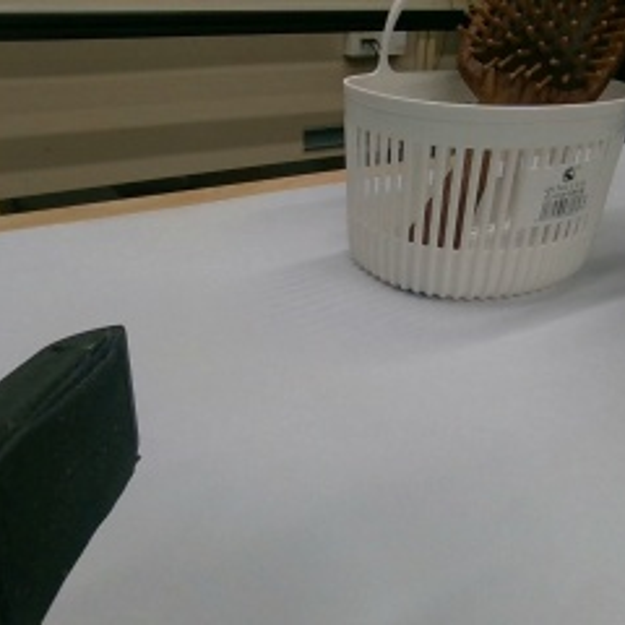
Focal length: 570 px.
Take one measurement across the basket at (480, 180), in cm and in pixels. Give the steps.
True span ≈ 14.5 cm
Edge pixels: (346, 124), (599, 218)
Span in pixels = √((599 - 346)² + (218 - 124)²) = 270 px
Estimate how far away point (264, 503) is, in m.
0.185
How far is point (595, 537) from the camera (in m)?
0.175
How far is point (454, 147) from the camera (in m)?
0.258
